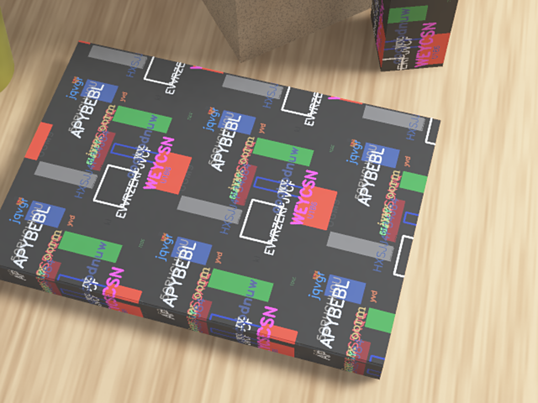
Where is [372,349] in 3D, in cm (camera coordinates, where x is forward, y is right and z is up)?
(48.1, 5.3, -7.5)

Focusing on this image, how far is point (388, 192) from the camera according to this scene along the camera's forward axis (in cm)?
52.4

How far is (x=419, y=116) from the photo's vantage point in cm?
54.7

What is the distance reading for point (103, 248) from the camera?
0.511 metres

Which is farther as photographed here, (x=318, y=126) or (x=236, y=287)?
(x=318, y=126)

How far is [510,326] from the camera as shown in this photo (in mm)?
509

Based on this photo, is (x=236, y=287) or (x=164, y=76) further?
(x=164, y=76)

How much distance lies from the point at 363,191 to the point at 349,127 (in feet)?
0.141

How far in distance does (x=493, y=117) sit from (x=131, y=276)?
237 mm

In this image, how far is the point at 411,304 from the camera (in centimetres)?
51.6

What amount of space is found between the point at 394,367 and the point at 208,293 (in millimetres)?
106

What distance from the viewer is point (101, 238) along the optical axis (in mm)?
514

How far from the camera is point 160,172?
20.98 inches

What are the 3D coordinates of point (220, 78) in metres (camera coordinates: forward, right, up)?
(0.562, -0.029, 0.073)

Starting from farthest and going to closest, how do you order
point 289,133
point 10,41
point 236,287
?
point 10,41 > point 289,133 > point 236,287

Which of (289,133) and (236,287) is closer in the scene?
(236,287)

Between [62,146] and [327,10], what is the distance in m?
0.184

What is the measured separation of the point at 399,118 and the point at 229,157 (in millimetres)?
101

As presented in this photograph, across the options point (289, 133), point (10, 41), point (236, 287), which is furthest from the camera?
point (10, 41)

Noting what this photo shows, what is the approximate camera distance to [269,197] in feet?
1.719

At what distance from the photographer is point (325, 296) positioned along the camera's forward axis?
0.496 meters

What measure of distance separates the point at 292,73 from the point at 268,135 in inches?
2.53

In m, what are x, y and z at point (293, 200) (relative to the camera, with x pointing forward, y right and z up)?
(0.523, 0.014, 0.001)
